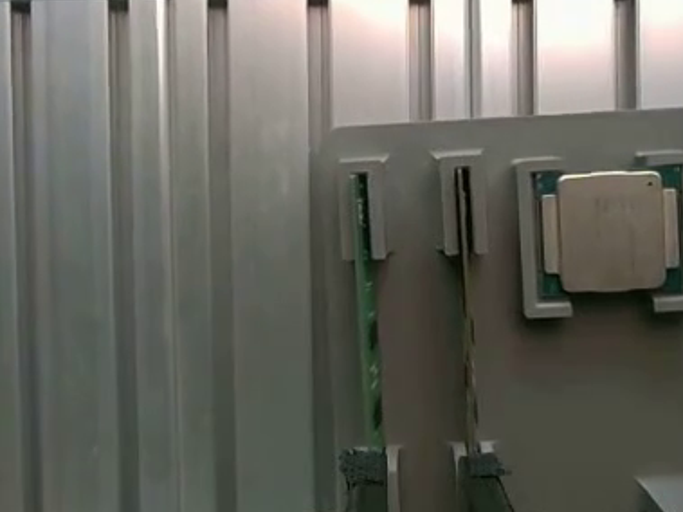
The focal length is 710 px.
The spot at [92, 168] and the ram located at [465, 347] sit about 0.163 meters from each other.
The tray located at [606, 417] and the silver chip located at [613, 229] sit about 0.074 meters from each other.
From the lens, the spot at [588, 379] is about 0.269 meters away.
